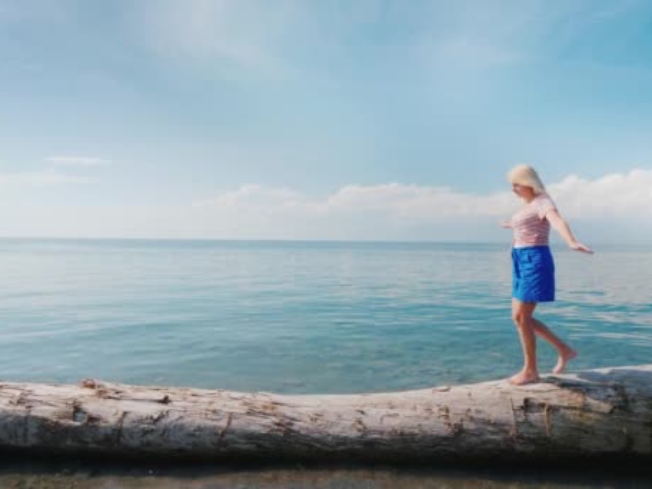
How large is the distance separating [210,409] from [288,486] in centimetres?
115

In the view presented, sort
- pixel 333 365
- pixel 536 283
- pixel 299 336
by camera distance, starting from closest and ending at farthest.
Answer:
pixel 536 283, pixel 333 365, pixel 299 336

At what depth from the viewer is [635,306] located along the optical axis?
2179cm

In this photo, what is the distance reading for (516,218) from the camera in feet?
18.3

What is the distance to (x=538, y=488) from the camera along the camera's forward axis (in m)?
4.58

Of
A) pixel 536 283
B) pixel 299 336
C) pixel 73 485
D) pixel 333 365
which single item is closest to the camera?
pixel 73 485

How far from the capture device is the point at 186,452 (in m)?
4.80

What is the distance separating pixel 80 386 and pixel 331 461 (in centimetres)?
302

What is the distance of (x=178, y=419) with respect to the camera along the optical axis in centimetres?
482

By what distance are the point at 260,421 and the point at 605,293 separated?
27.8m

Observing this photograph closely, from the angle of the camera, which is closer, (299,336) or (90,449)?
(90,449)

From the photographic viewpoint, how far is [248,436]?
479 cm

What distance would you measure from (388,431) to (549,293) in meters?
2.36

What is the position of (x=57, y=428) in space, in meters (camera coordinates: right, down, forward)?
(-2.86, 1.96, 4.76)

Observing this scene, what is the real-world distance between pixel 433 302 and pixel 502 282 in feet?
43.6

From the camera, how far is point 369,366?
11722mm

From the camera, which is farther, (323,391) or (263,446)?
(323,391)

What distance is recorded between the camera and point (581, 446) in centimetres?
488

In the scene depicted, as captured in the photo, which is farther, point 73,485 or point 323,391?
point 323,391

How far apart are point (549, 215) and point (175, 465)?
16.0 ft

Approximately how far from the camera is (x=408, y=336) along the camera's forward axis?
1536 cm

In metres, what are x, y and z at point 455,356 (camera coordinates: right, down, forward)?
(3.56, 3.11, 12.86)

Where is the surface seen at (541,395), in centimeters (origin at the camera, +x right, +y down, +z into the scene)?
(234, 165, 510)
